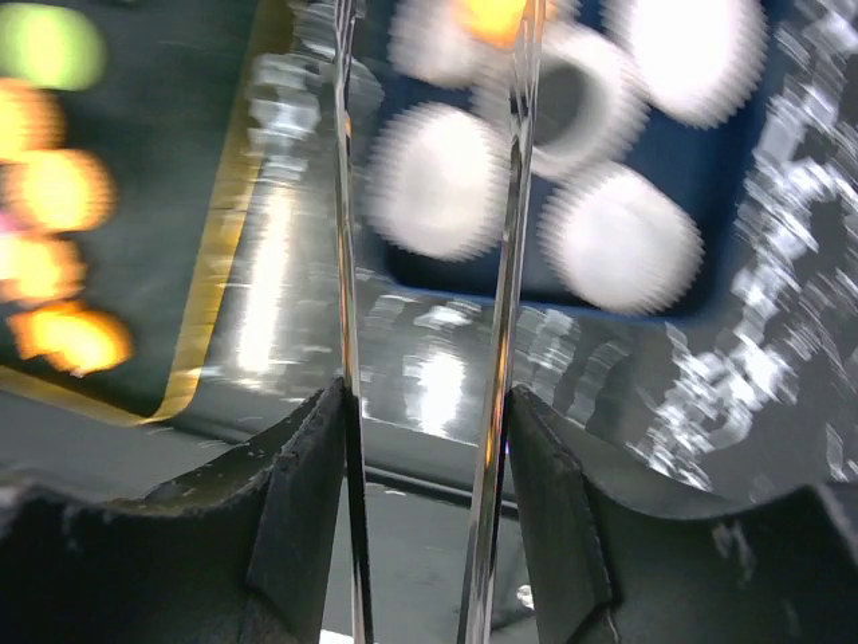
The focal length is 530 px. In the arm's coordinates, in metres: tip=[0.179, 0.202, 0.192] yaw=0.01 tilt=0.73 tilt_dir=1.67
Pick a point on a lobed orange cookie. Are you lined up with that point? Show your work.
Lobed orange cookie: at (31, 117)
Where the gripper would land if it went straight down: (456, 316)
Gap right in the picture: about -0.246 m
Gap up in the picture: about 0.120 m
Picture right, in the arm's axes = (cos(yaw), sin(yaw)) = (cos(0.01), sin(0.01)) = (1.000, 0.010)
Picture up, in the arm's axes = (-sin(yaw), cos(yaw)) = (-0.010, 1.000)
Move = gap right * picture right + gap up * picture up = -0.246 * (1.000, 0.010) + 0.120 * (-0.010, 1.000) = (-0.247, 0.118) m
Goal = tip + move = (0.179, 0.202) + (-0.247, 0.118) = (-0.068, 0.320) m
Length of the move = sqrt((-0.247)^2 + 0.118^2) = 0.274 m
Lined up (within 0.02 m)? 0.274 >= 0.02, so no
